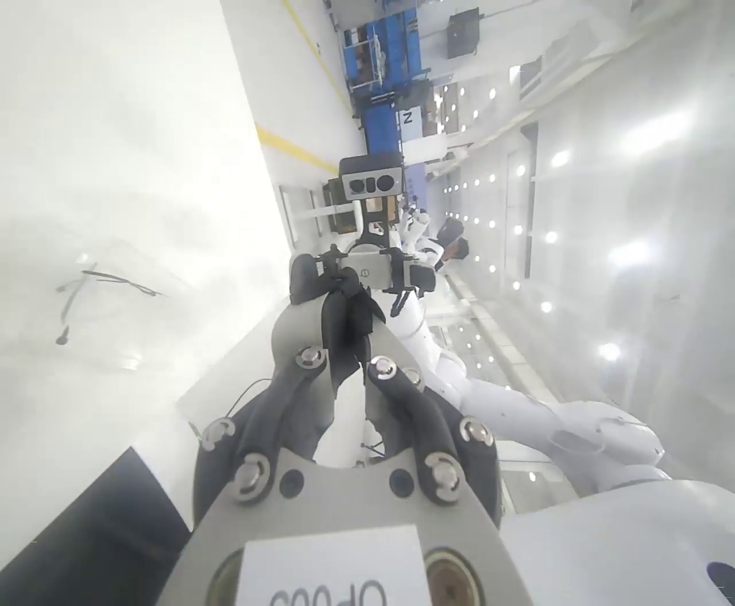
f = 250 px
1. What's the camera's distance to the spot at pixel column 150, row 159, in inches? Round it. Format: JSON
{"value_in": 12}
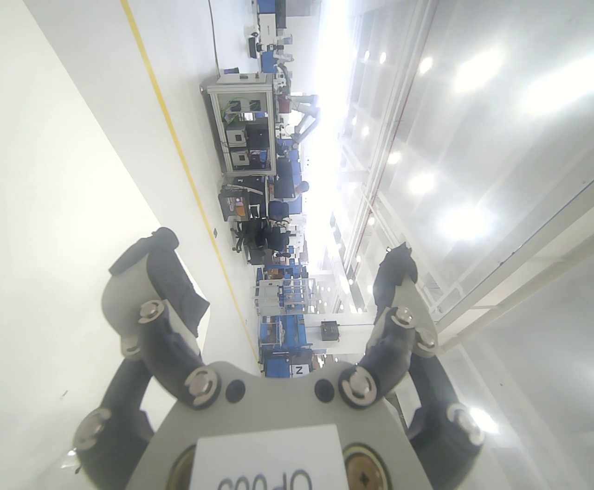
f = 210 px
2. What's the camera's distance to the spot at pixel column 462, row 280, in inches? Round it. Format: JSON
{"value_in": 158}
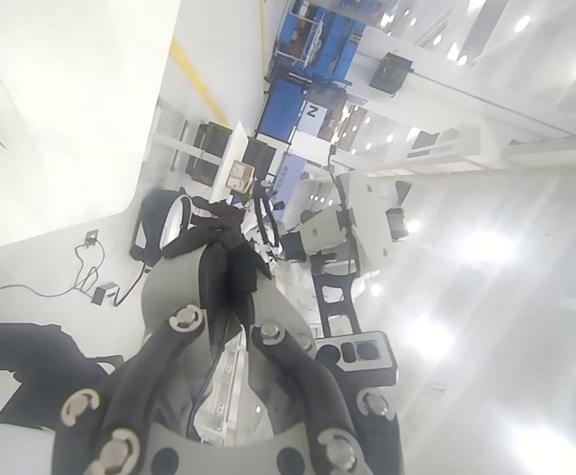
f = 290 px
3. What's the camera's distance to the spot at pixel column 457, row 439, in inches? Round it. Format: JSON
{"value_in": 169}
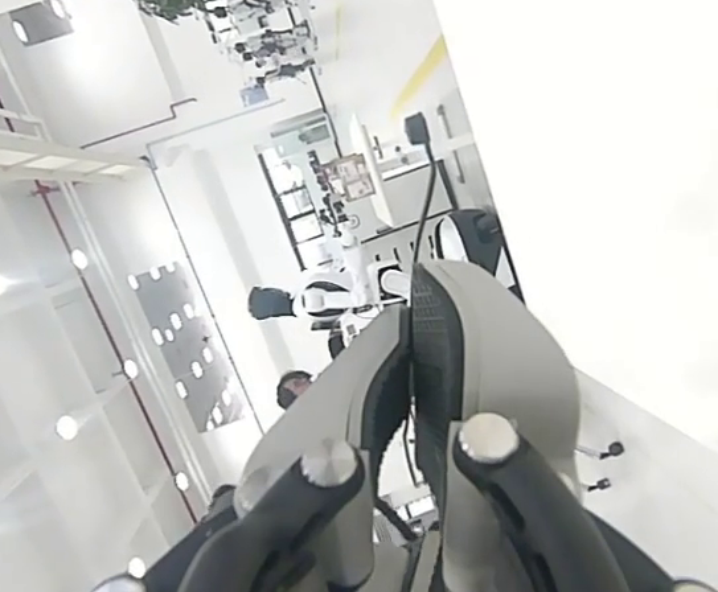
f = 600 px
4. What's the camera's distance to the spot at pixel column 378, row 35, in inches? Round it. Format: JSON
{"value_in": 167}
